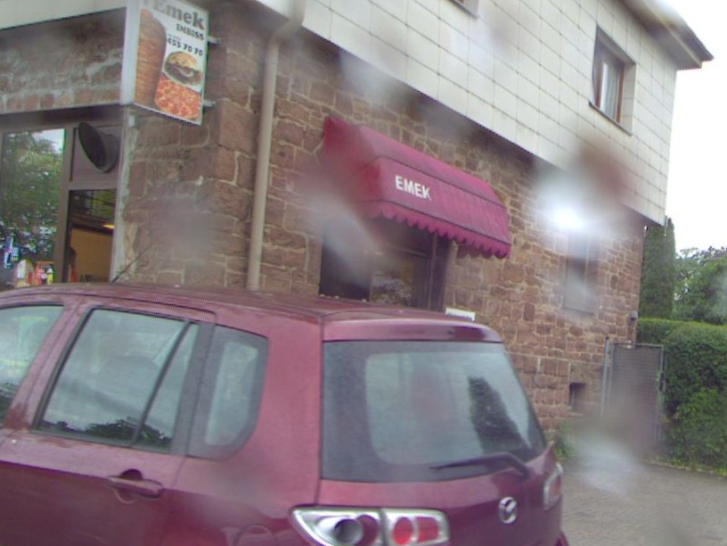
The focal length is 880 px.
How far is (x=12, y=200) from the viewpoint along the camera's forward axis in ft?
32.8

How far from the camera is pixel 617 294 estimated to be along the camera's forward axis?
1395 centimetres

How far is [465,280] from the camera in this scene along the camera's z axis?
1043cm

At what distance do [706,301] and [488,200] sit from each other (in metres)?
33.6

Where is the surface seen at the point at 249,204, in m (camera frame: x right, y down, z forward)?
(-0.91, -0.53, 7.81)

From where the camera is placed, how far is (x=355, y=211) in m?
8.19

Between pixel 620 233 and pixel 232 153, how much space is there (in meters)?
8.09

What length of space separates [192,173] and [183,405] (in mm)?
4996

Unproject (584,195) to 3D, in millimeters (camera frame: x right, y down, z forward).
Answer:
(3234, -1113, 12753)

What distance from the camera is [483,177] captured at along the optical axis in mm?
10713

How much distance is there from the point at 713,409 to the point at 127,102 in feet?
28.8

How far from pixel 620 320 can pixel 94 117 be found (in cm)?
866

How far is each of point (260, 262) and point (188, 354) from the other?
186 inches

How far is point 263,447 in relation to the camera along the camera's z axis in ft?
13.1

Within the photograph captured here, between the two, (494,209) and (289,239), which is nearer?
(289,239)

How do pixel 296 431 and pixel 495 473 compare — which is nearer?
pixel 296 431

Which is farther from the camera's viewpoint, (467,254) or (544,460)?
(467,254)

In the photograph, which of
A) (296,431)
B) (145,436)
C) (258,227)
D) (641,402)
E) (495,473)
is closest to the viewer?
(296,431)

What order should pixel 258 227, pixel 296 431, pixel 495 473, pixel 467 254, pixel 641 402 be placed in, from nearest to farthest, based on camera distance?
pixel 296 431 < pixel 495 473 < pixel 258 227 < pixel 467 254 < pixel 641 402

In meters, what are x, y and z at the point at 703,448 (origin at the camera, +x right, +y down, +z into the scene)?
(4.87, 2.39, 11.93)

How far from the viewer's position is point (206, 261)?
24.6ft

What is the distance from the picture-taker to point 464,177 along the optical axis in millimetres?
9590

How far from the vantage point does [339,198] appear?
8320 mm
